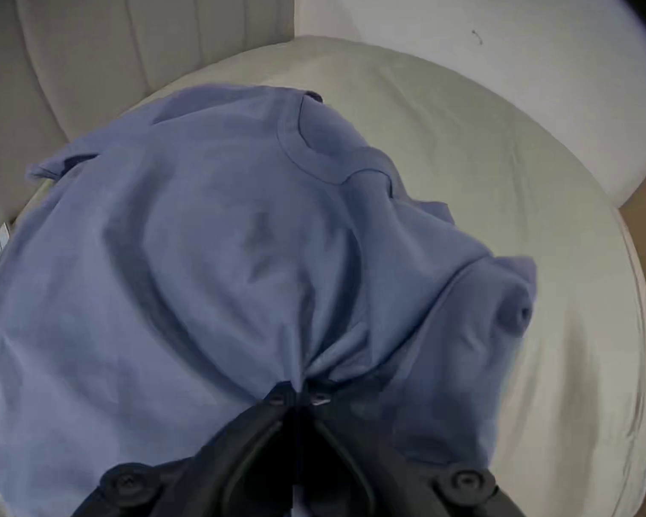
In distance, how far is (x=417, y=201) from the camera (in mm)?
164

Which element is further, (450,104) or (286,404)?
(450,104)

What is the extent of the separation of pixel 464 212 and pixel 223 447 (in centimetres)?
20.4

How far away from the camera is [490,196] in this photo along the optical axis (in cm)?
19.0

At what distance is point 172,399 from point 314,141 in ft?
0.592

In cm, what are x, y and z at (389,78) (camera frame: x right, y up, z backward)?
(11.9, 30.7, -33.5)

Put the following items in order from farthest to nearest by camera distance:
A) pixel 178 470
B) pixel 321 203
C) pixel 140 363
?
pixel 321 203 > pixel 140 363 > pixel 178 470

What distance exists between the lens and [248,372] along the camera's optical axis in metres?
0.097

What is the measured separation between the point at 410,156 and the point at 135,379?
9.91 inches

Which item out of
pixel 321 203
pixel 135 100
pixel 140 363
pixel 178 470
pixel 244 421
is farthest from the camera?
pixel 135 100

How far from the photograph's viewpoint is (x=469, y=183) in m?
0.192

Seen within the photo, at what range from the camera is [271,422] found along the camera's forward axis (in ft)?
0.227

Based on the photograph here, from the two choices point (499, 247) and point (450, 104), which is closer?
point (499, 247)

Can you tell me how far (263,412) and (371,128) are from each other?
0.240 m

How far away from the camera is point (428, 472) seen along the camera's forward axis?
44 millimetres

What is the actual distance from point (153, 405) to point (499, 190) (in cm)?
31.7

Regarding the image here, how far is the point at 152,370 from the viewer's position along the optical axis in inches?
3.46

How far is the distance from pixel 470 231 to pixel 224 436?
7.38 inches

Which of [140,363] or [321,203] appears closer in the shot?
[140,363]

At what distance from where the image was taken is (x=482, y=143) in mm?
253

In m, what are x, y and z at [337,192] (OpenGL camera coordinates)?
(0.009, 0.040, -0.143)

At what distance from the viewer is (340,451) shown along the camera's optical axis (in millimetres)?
57

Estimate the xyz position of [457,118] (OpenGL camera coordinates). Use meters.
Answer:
(0.196, 0.204, -0.283)
